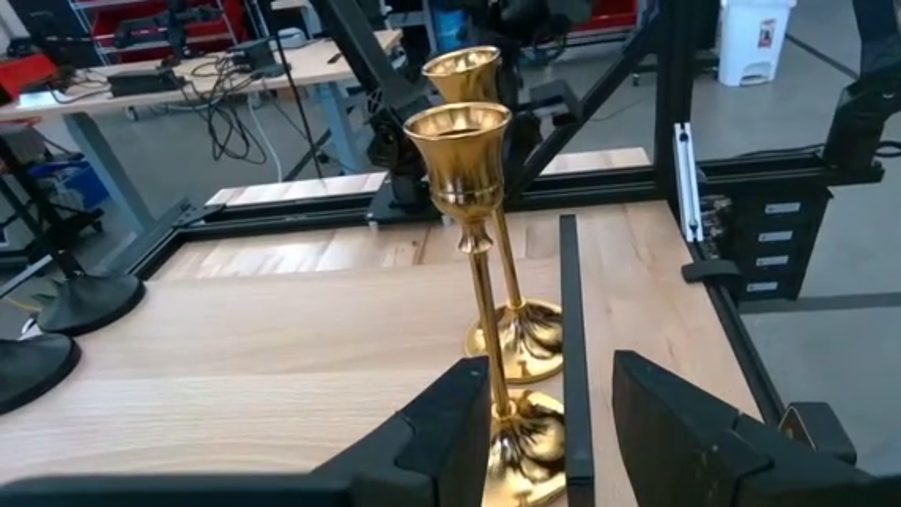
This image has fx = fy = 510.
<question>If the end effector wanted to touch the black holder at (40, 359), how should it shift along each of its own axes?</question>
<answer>Left by 12.2 in, down by 3.8 in and forward by 7.4 in</answer>
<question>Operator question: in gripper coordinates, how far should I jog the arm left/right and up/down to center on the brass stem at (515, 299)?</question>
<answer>Left by 0.3 in and down by 1.8 in</answer>
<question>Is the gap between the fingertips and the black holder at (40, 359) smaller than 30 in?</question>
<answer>Yep</answer>
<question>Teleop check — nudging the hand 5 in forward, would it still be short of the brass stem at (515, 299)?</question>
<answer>Yep</answer>
